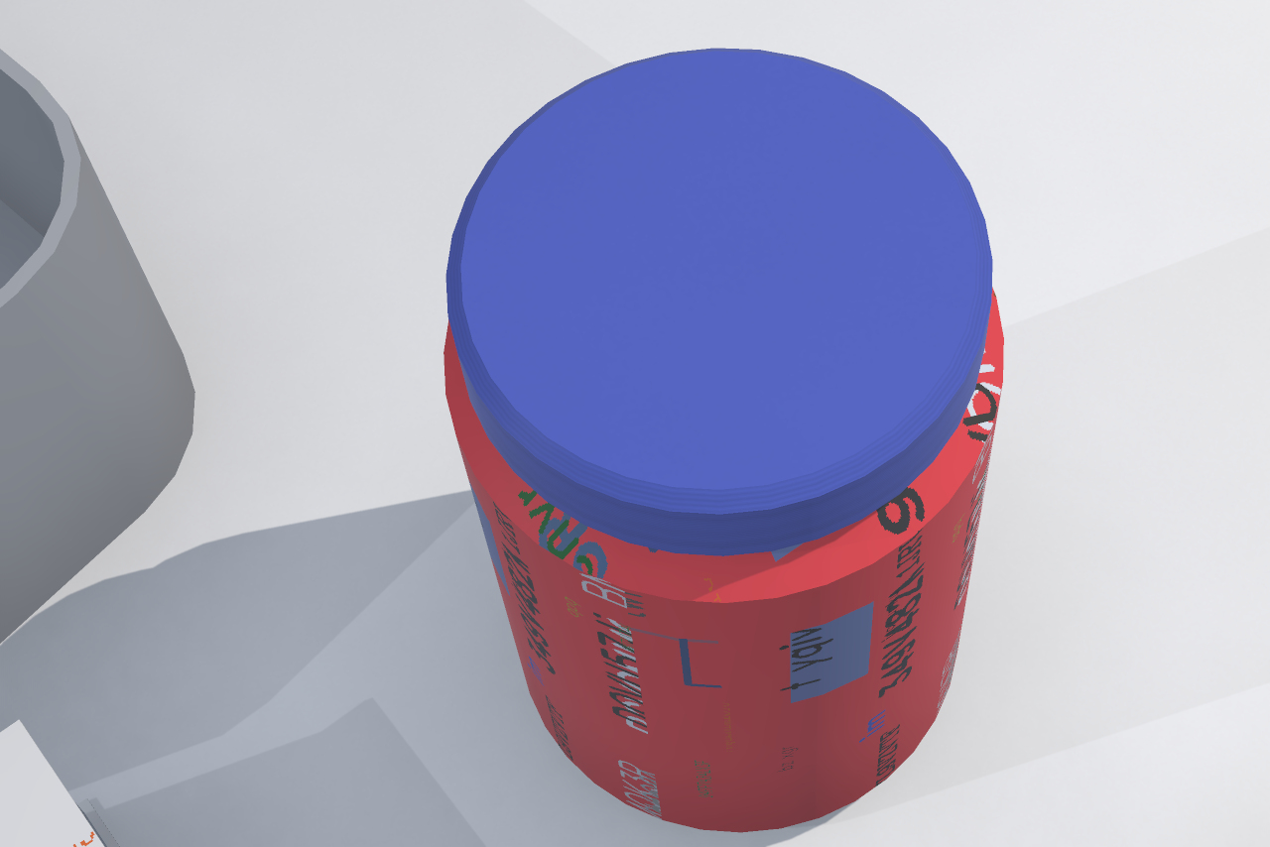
closest to lens, the jar at (727,425) or point (360,640): jar at (727,425)
point (511,591)/point (440,275) closer to camera: point (511,591)
range to point (219,786) (millimeters): 351
point (580,169) depth (millimeters): 266
measured distance the jar at (727,425) to point (440,275) (millimeters): 153
measured distance point (511,591) to point (783,390) (millimeters): 63
camera depth of point (783,390) (millimeters): 250
